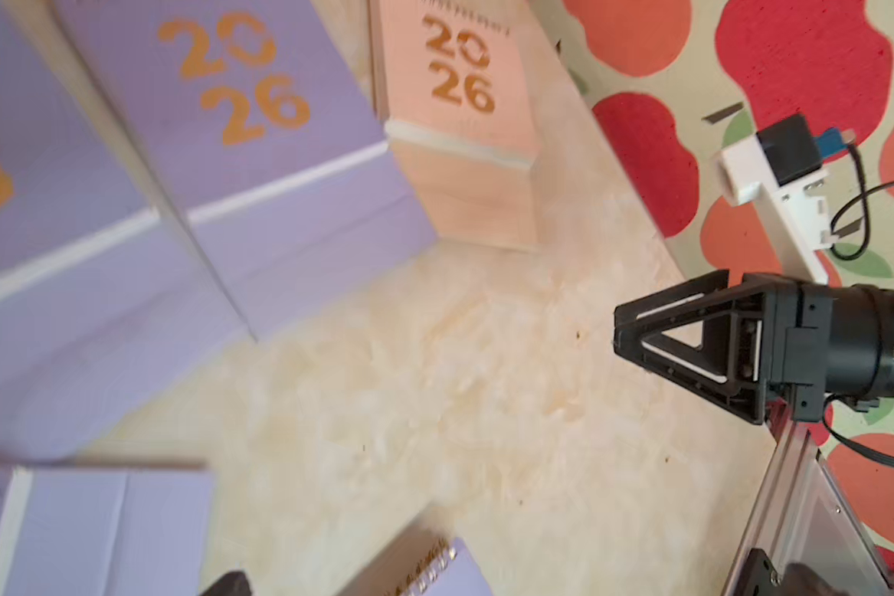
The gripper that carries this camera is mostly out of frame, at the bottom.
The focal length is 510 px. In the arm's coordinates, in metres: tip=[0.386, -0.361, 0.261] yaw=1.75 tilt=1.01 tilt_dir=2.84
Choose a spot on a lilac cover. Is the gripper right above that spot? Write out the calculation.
Lilac cover: pixel (116, 18)
Going straight down, the gripper lands at: (243, 549)
Error right in the picture ≈ -0.118 m
Error up in the picture ≈ 0.268 m
Picture right, in the arm's axes = (cos(yaw), sin(yaw)) = (cos(1.75), sin(1.75)) = (-0.178, 0.984)
Picture up, in the arm's axes = (-sin(yaw), cos(yaw)) = (-0.984, -0.178)
Move = error right * picture right + error up * picture up = -0.118 * (-0.178, 0.984) + 0.268 * (-0.984, -0.178) = (-0.243, -0.164) m
Target = tip + move = (0.386, -0.361) + (-0.243, -0.164) = (0.143, -0.525) m
Distance to move = sqrt((-0.243)^2 + (-0.164)^2) = 0.293 m
Lined up (within 0.02 m)? 0.293 >= 0.02, so no
